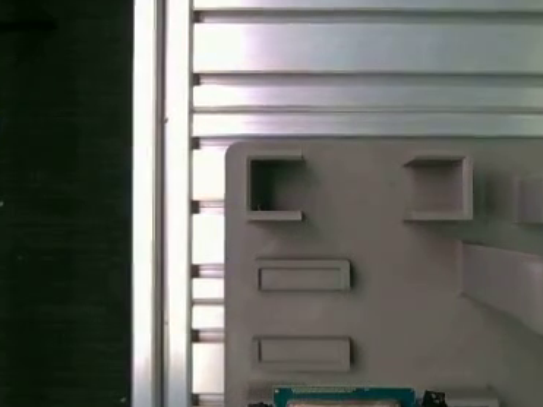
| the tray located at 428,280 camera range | 13.8in. |
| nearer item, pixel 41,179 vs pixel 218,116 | Pixel 218,116. |
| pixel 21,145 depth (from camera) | 49.6in. |
